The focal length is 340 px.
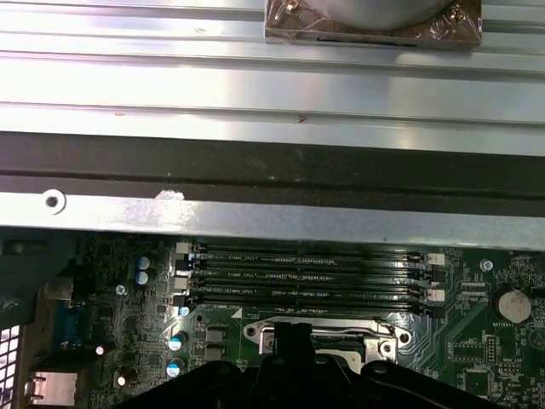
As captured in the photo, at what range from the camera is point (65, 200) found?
2.56 inches

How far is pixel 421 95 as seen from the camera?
0.249 meters

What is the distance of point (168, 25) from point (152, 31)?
12 millimetres

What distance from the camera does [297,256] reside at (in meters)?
0.210

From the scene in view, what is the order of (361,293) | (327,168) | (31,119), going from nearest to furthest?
(327,168)
(361,293)
(31,119)

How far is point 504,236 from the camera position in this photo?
0.065m

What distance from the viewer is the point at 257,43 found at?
0.250m

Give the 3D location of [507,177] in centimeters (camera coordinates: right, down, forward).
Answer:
(4.6, -0.6, 6.5)

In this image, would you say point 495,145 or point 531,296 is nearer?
point 531,296

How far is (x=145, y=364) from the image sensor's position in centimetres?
20.5

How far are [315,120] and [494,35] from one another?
151 mm

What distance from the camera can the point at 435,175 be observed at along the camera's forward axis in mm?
65

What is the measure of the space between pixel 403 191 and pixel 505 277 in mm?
196

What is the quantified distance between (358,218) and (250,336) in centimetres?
16.2

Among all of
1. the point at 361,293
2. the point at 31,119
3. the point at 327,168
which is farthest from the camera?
the point at 31,119

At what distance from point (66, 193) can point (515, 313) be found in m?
0.242

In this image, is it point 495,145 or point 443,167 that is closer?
point 443,167

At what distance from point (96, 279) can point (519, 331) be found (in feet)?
0.872

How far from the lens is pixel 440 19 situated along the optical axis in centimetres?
24.4

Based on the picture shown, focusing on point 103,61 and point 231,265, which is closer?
point 231,265

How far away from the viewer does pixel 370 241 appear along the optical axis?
2.56 inches

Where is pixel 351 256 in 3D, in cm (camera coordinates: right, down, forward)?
(5.0, 3.0, 21.0)

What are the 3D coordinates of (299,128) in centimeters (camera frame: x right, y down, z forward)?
(2.1, -5.8, 24.7)
